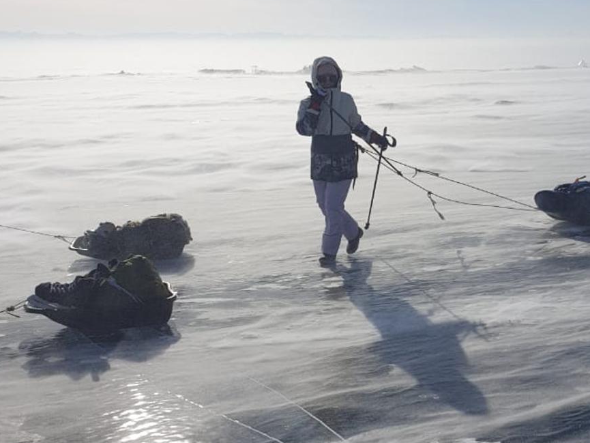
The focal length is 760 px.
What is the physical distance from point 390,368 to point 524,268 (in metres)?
2.55

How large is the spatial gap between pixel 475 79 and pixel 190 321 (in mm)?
66215

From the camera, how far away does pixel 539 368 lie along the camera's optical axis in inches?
170

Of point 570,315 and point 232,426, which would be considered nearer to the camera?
point 232,426

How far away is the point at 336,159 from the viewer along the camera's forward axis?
6.58 meters

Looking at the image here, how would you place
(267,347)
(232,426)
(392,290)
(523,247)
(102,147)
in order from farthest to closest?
(102,147) > (523,247) > (392,290) > (267,347) > (232,426)

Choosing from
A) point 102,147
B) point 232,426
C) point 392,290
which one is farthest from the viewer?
point 102,147

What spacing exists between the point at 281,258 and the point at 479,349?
2679 mm

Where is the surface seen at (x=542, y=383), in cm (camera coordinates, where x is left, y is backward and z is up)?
(-136, -411, -89)

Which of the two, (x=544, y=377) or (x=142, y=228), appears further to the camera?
(x=142, y=228)

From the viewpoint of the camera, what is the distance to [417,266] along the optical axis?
662cm

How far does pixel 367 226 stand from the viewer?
26.2ft

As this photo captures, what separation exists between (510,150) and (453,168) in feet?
9.77

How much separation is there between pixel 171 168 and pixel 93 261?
6150 millimetres

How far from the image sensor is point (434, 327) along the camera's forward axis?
5077 millimetres

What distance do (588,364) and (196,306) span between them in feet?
9.08

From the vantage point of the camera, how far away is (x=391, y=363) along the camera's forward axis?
4.46 meters

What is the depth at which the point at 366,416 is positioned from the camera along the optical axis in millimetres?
3768

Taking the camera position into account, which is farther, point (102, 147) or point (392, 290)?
point (102, 147)

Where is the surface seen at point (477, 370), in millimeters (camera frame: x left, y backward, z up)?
(-1049, -4332, -861)

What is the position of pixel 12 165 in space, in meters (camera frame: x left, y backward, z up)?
(4.85, -13.38, 0.96)

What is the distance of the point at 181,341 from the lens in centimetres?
490

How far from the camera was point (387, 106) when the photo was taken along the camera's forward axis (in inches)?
1244
